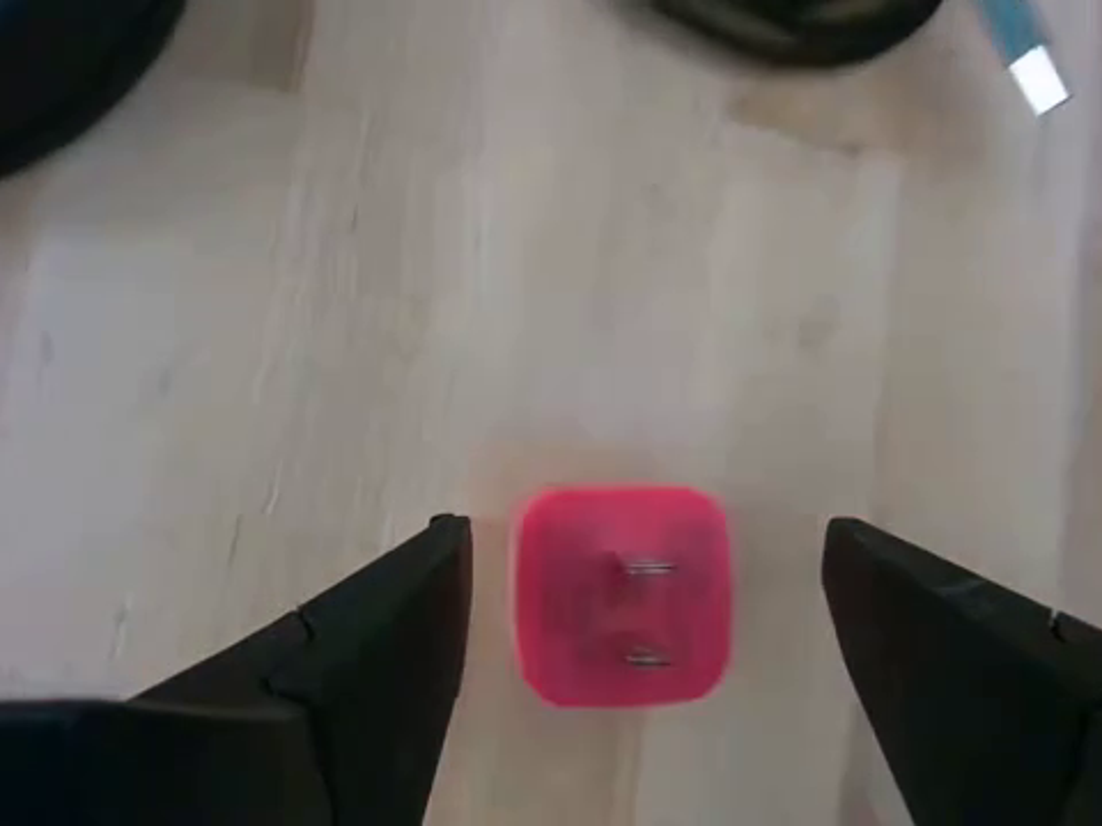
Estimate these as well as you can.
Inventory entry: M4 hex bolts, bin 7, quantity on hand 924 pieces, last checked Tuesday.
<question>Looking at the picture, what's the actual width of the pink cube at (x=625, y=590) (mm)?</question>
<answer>roughly 34 millimeters</answer>
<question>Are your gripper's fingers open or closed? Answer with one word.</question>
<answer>Open</answer>
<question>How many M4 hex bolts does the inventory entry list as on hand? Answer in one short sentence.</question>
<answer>The entry lists 924 pieces on hand.</answer>
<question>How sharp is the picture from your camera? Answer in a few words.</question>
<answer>Soft and somewhat blurry.</answer>
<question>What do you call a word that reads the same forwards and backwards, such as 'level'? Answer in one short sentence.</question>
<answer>It is called a palindrome.</answer>
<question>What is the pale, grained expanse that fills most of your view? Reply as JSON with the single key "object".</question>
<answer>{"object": "wooden surface"}</answer>
